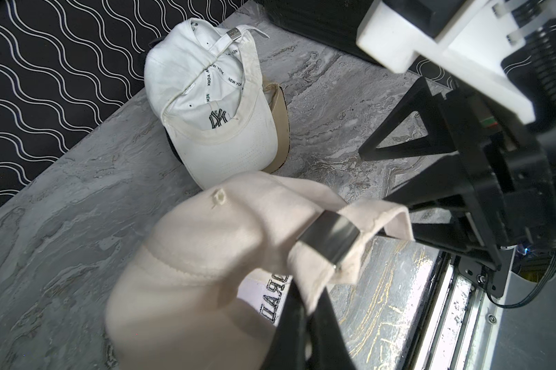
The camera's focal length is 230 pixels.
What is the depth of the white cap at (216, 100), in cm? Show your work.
Physical size ≈ 16.7 cm
Edges: (152, 109), (264, 95)
Size in the image = √((264 − 152)² + (109 − 95)²) = 113 px
Depth = focal length × physical size ÷ size in the image = 230 × 16.7 ÷ 113 = 34.0 cm
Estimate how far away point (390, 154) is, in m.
0.209
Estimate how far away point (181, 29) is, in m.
0.358
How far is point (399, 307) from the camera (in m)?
0.357
